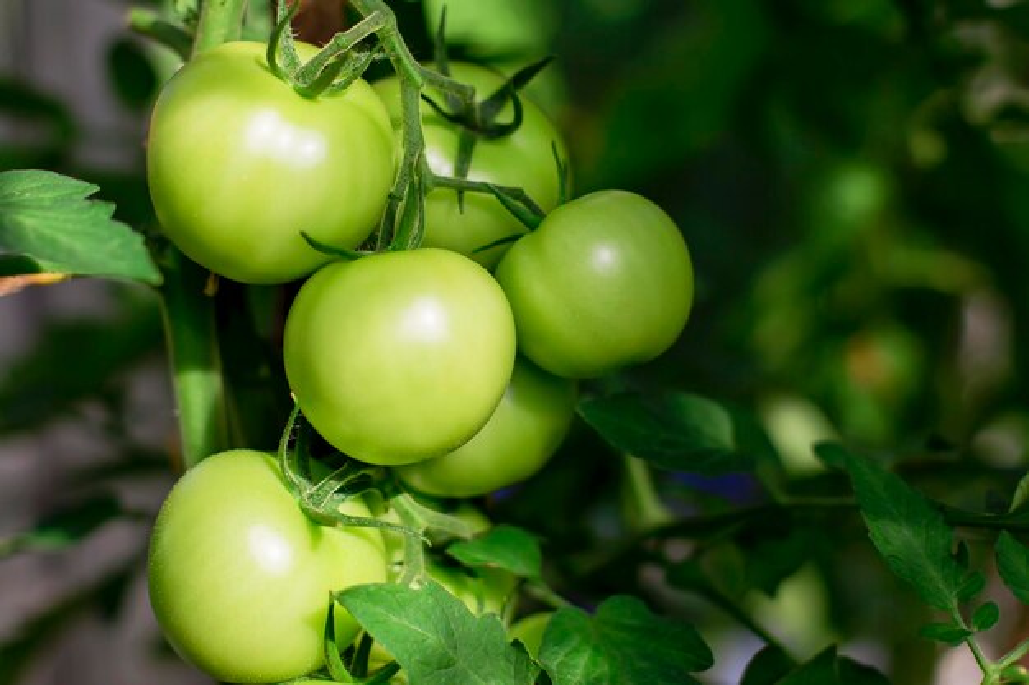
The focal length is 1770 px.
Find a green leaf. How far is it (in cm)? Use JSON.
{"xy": [669, 431], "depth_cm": 54.5}
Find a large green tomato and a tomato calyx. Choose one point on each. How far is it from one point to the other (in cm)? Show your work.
Large green tomato: pixel (265, 166), depth ≈ 45.0 cm
Tomato calyx: pixel (332, 483), depth ≈ 47.4 cm
Offset across the image ≈ 8.4 cm
Depth offset = 47.4 − 45.0 = 2.4 cm
Distance = √(offset across the image² + depth offset²) = √(8.4² + 2.4²) = 8.7 cm
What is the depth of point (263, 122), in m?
0.450
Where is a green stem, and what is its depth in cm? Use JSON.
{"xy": [194, 360], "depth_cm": 52.0}
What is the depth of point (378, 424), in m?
0.452
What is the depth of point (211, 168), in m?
0.450
